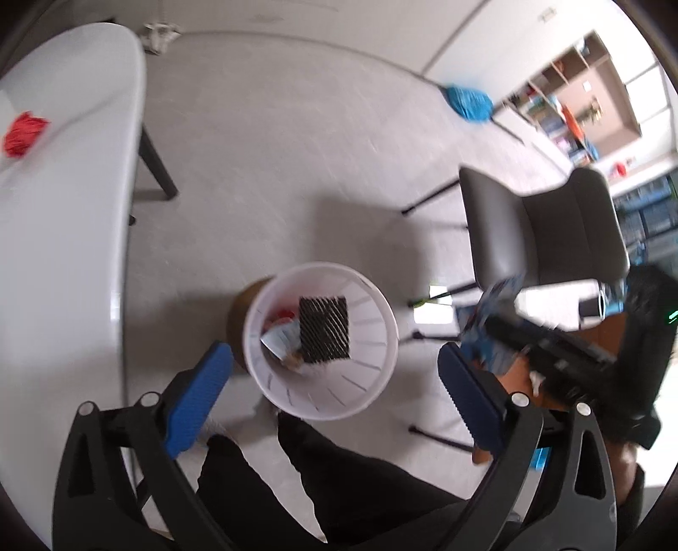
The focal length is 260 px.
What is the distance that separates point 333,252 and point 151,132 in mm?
1032

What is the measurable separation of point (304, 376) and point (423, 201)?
86.7 centimetres

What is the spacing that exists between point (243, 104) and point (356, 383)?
50.49 inches

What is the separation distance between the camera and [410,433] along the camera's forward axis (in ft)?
3.244

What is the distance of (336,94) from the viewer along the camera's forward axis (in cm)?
121.8

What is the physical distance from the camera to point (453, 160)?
4.667 feet

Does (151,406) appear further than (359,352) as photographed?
No

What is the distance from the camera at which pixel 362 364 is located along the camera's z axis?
0.514 m

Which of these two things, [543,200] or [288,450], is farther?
[543,200]

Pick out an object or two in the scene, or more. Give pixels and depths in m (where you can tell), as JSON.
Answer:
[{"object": "white slotted trash bin", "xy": [321, 339]}, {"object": "blue bag", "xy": [470, 102], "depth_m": 1.532}, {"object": "white table", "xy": [63, 254]}, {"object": "grey chair", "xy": [547, 229], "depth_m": 0.769}]

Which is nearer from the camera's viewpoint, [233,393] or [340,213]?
[233,393]

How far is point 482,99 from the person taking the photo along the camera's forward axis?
1.503 metres

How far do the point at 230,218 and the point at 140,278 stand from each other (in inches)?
16.46

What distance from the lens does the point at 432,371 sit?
108.0cm

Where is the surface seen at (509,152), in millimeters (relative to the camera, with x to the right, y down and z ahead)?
(1602, -1130, 1801)

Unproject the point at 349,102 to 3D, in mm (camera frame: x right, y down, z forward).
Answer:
(84, -980, 1237)

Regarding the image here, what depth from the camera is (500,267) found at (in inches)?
27.61

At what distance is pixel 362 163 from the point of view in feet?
3.824
